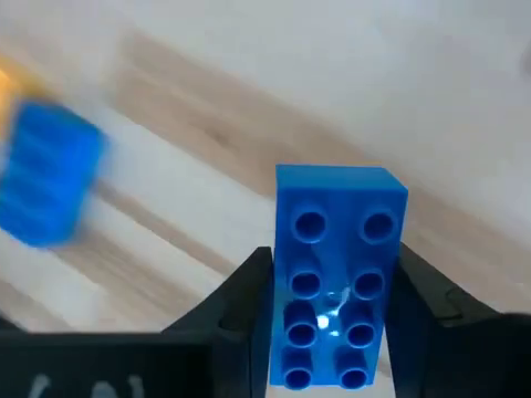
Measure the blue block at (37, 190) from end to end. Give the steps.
Actual span: about 6.7 cm
Endpoints: (20, 240), (67, 109)
Span in the image = sqrt((67 - 20)^2 + (240 - 109)^2) = 139 px
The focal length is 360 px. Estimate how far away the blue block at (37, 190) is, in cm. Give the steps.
Distance = focal length * actual span / span in the image = 360 * 6.7 / 139 = 17.4 cm
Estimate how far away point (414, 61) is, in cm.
13.8
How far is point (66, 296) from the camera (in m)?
0.19
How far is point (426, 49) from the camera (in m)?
0.14
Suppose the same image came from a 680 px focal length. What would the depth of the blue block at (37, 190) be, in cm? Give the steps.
Distance = focal length * actual span / span in the image = 680 * 6.7 / 139 = 32.8 cm
